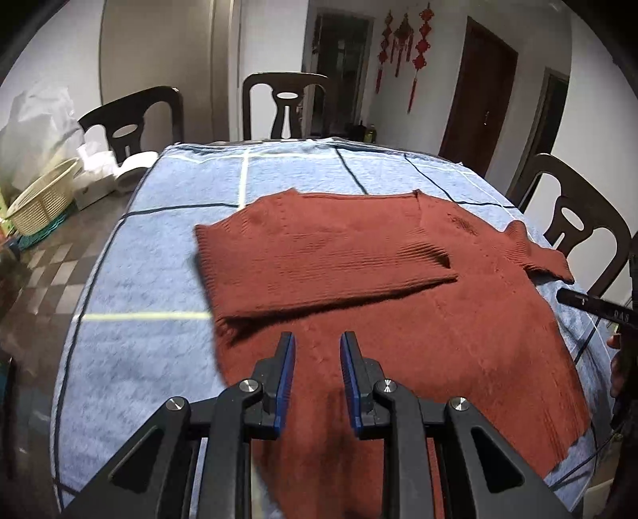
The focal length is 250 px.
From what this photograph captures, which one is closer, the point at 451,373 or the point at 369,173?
the point at 451,373

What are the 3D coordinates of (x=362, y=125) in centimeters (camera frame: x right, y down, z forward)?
(66.9, -214.7, 303.2)

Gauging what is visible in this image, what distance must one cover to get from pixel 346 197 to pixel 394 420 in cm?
28.4

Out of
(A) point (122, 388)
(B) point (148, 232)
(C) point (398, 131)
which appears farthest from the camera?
(C) point (398, 131)

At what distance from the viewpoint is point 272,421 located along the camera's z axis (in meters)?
0.07

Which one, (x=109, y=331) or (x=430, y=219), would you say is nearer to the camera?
(x=109, y=331)

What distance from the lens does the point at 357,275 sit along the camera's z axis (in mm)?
208

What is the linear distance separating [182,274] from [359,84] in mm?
3707

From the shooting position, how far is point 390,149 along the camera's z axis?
0.47m

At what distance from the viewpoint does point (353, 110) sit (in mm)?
2963

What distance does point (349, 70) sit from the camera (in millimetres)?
2608

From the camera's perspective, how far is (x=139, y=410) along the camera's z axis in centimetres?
11.2

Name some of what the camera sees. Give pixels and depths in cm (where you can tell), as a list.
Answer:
- cloth (159, 279): 18.8 cm
- blanket (139, 279): 18.4 cm
- wall ornaments (405, 36)
- chairs (285, 104): 87.6 cm
- sweater (398, 319): 17.9 cm
- basket (43, 199)

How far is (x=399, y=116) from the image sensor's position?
230.2 cm

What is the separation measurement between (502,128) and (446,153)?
94.4 cm

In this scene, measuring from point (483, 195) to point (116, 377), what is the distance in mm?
618

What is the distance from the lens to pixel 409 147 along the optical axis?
2303 millimetres

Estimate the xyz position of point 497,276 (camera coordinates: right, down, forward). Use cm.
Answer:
(20.9, 0.3, 22.8)
